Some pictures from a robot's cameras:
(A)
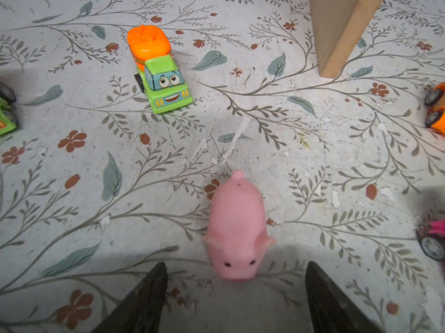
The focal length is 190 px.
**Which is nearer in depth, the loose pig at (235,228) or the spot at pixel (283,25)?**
loose pig at (235,228)

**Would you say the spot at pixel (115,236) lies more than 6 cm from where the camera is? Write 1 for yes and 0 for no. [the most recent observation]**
1

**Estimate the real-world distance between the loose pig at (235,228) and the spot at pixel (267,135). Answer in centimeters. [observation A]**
7.5

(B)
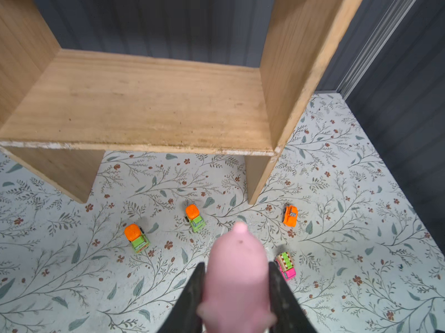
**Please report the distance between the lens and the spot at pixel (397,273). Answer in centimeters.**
39.7

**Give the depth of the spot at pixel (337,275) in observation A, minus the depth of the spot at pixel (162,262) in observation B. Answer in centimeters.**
-29.4

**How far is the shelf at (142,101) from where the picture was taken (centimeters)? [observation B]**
31.2

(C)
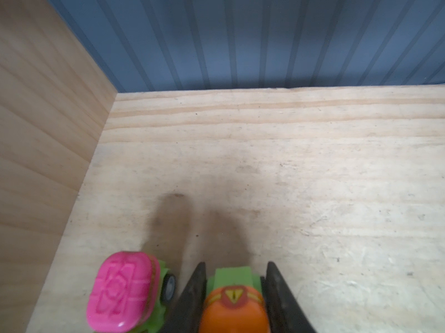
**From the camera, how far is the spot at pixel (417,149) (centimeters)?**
12.5

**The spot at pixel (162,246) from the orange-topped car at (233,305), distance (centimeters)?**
6.9

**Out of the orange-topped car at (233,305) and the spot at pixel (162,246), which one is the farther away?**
spot at pixel (162,246)

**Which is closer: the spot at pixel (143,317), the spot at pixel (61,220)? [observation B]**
spot at pixel (143,317)

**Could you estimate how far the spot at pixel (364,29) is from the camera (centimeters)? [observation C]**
30.3

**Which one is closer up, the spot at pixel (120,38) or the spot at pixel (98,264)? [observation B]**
spot at pixel (98,264)

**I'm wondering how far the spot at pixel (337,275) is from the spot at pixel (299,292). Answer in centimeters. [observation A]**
2.4

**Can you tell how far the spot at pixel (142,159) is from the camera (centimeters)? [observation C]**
15.2

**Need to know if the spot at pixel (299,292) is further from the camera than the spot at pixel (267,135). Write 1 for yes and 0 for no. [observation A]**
0

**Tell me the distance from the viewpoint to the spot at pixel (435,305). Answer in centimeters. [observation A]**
9.1

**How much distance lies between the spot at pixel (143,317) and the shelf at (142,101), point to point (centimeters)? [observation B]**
35.5

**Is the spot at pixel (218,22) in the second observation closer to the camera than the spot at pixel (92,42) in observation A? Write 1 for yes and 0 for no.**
0

